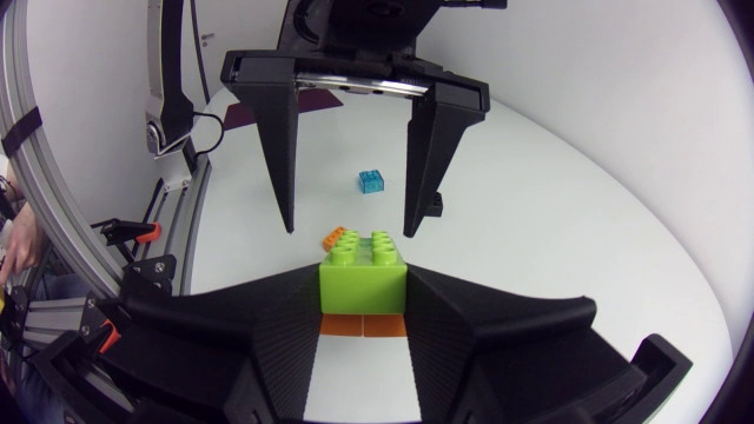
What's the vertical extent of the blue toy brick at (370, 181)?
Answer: 2.2 cm
